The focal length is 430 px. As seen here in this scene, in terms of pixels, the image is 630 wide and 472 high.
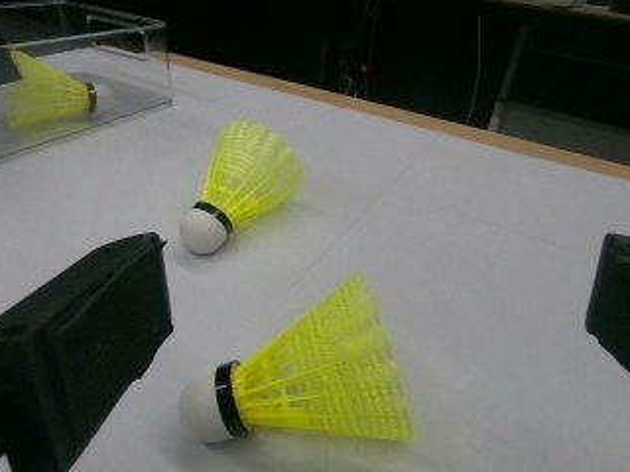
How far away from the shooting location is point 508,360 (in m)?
0.200

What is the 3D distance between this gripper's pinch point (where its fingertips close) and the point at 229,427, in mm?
86

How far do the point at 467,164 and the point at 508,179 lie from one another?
0.039 m

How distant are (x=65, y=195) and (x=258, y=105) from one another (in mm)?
230

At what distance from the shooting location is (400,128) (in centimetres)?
43.6

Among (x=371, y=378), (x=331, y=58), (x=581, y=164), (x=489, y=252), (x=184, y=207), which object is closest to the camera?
(x=371, y=378)

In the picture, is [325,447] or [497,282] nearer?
[325,447]

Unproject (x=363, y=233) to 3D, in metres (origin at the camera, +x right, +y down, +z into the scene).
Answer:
(0.032, -0.002, 0.280)

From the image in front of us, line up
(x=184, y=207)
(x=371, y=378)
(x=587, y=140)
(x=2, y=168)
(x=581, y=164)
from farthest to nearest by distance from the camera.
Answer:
(x=587, y=140) → (x=581, y=164) → (x=2, y=168) → (x=184, y=207) → (x=371, y=378)

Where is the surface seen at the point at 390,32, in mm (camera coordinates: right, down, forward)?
(297, -794, 1644)

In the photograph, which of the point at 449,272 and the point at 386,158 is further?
the point at 386,158

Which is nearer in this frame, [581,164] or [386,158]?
[386,158]

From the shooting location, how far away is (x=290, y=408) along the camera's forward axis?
147 millimetres

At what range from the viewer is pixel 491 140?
0.453 meters

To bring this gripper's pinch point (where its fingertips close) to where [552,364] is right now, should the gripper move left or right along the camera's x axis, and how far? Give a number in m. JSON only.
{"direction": "right", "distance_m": 0.099}

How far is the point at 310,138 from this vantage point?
40.0 centimetres

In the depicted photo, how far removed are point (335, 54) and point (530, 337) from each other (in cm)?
165.4

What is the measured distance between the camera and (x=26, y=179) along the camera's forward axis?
312 mm

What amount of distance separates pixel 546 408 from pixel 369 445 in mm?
82

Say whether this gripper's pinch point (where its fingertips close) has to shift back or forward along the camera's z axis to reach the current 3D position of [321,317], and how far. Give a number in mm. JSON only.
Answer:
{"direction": "forward", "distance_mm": 42}

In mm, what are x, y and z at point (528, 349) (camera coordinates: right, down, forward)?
(107, 57, 207)

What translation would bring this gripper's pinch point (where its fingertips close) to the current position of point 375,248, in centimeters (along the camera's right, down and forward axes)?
(2.2, 0.1, 15.6)

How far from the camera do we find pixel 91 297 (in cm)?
6.2

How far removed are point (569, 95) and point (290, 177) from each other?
1.499 m

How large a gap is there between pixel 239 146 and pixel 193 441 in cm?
16.3

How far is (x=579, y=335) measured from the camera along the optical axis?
0.708ft

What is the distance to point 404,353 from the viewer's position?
0.202 m
